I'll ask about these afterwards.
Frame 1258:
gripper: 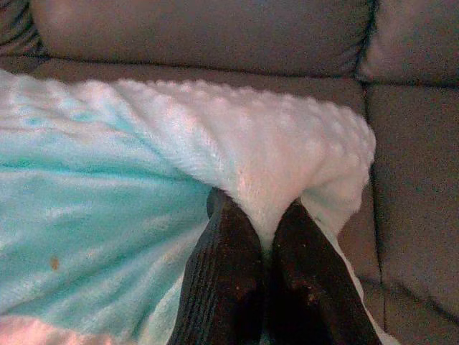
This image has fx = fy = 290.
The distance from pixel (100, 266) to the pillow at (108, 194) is 2.5 centimeters.
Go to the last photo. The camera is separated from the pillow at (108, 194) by 10.4 centimeters.
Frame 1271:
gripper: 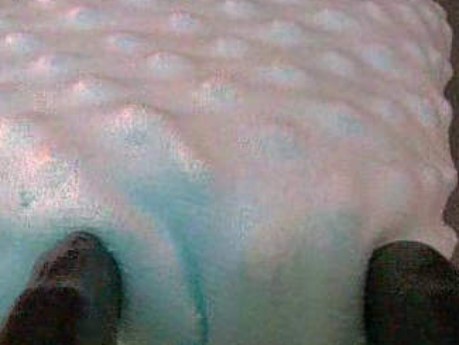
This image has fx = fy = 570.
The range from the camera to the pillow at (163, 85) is 13.2 centimeters.
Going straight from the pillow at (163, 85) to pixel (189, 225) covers 4.6 centimeters.
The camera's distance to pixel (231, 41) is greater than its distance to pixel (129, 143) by 5.5 centimeters.
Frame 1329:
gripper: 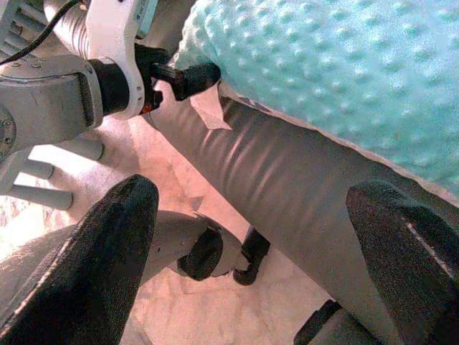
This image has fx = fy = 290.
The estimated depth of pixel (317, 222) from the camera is 28.3 centimeters.
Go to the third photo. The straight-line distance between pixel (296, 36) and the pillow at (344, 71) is 4.3 centimeters.
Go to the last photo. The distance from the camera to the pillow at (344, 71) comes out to 17.9 centimeters.
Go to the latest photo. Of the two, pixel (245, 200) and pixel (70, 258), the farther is pixel (245, 200).
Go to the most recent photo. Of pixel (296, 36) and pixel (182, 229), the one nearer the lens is pixel (296, 36).
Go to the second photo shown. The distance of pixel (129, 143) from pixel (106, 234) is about 1.9 centimeters.
